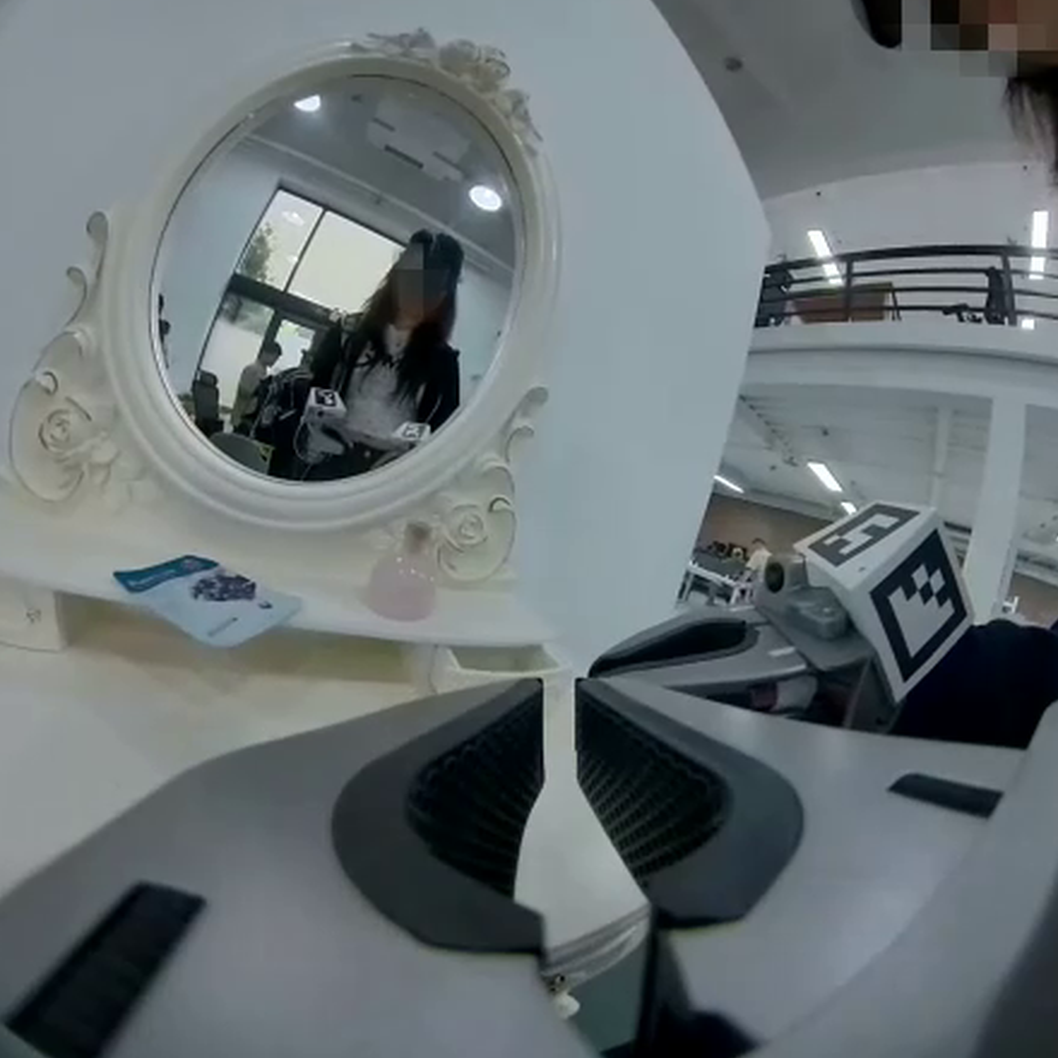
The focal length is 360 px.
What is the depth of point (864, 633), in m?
0.127
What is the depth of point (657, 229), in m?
0.608
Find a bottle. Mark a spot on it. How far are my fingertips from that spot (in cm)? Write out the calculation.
Where the fingertips would meet: pixel (594, 666), depth: about 11.0 cm
Bottle: pixel (397, 592), depth: about 36.4 cm
Forward = object depth - fingertip depth = 36.4 - 11.0 = 25.4 cm
Right of the fingertips: about -19.3 cm
Down from the fingertips: about 4.7 cm
Total distance = sqrt(forward^2 + right^2 + down^2) = sqrt(25.4^2 + (-19.3)^2 + 4.7^2) = 32.2 cm
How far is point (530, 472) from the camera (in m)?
0.554
